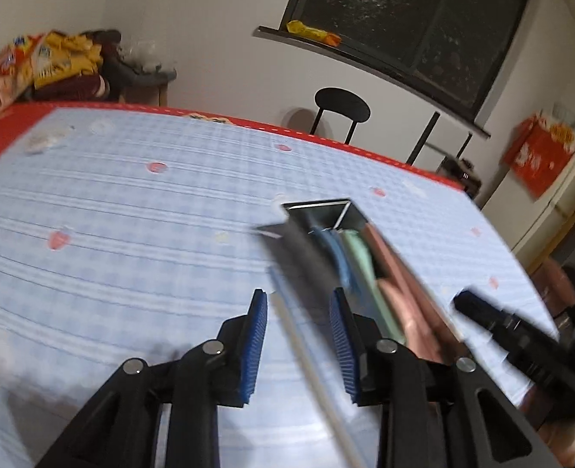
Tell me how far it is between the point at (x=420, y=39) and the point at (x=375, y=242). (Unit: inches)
approx. 58.0in

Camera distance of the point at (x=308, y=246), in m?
approx. 0.236m

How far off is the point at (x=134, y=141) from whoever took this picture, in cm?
approx. 33.8cm

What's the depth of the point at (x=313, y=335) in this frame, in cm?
approx. 21.4cm

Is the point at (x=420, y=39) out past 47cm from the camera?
yes

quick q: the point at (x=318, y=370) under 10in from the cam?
yes

